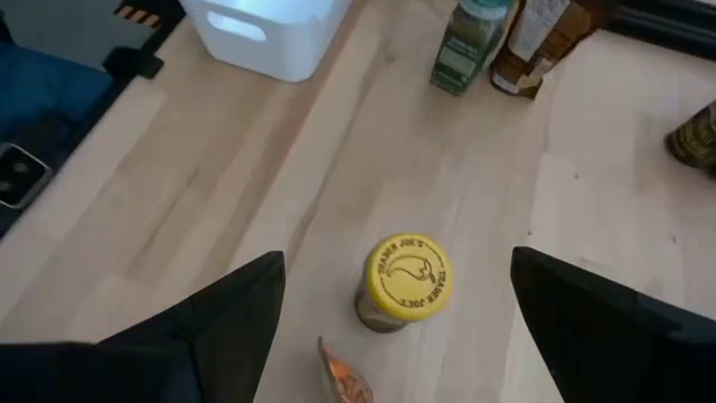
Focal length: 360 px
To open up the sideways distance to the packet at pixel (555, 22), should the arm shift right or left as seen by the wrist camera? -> left
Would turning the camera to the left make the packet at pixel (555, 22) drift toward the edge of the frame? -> yes
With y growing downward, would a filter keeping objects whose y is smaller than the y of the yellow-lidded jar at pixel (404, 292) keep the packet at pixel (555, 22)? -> yes
